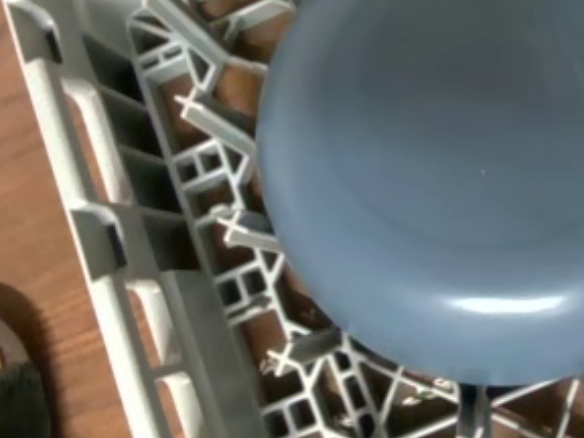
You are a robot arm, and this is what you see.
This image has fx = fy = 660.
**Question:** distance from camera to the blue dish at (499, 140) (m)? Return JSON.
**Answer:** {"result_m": 0.216}

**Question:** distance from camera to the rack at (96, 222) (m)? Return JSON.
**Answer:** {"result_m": 0.275}

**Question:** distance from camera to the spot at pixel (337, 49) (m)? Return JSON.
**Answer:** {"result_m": 0.242}

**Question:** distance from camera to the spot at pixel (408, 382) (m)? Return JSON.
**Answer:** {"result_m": 0.310}

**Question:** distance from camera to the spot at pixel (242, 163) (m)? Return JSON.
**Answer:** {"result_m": 0.341}

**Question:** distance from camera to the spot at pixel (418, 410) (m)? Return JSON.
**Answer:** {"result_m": 0.313}

